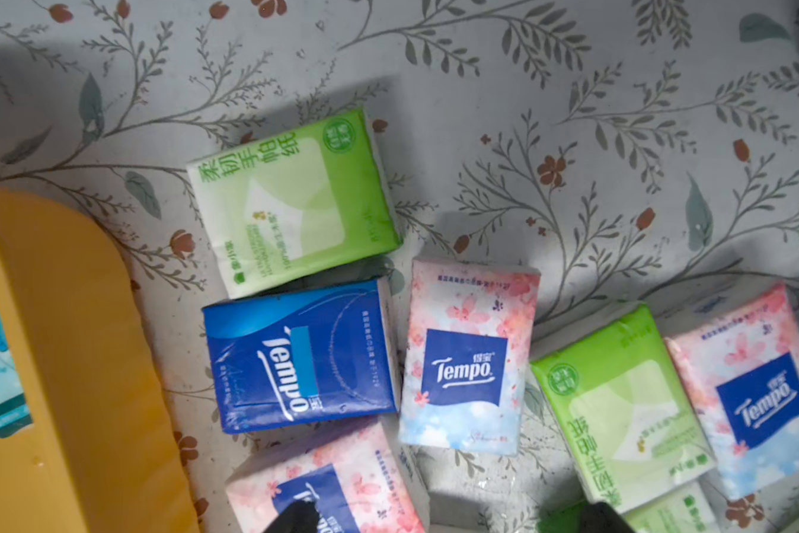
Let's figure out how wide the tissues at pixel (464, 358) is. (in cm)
Around 5.1 centimetres across.

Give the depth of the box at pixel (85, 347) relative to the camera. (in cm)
14.6 centimetres from the camera.

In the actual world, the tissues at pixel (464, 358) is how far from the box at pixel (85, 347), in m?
0.141 metres or so.

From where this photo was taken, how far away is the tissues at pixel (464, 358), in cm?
Approximately 16.6 centimetres.

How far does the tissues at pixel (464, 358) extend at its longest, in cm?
My estimate is 7.4 centimetres.

